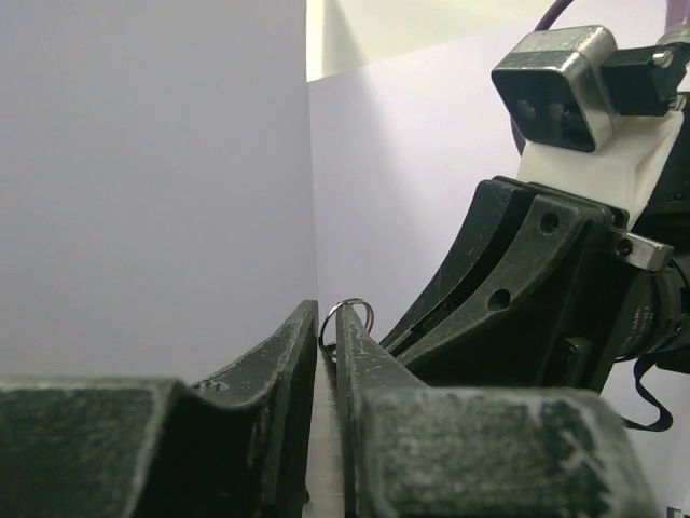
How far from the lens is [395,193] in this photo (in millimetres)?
936

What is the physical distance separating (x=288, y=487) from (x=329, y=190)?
97.7 cm

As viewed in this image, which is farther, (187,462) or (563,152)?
(563,152)

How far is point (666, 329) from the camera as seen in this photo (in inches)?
7.42

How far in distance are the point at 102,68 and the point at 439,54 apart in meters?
0.639

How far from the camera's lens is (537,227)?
156 mm

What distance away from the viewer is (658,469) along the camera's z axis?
0.662 m

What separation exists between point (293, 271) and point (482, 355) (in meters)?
0.870

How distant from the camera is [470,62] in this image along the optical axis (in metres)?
0.845

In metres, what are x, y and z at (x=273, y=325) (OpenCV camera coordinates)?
(-0.163, 0.146, 0.976)

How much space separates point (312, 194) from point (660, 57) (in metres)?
0.951

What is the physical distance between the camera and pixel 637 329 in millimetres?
180

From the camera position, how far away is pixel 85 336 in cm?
66.8

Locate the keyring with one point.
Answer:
(333, 309)

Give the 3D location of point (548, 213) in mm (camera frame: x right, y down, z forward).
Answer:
(75, -18, 154)

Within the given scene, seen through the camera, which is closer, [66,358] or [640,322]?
[640,322]

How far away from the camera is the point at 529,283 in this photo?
0.152 m

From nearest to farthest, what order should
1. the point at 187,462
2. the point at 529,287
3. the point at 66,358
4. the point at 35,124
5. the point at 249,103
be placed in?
the point at 187,462, the point at 529,287, the point at 35,124, the point at 66,358, the point at 249,103
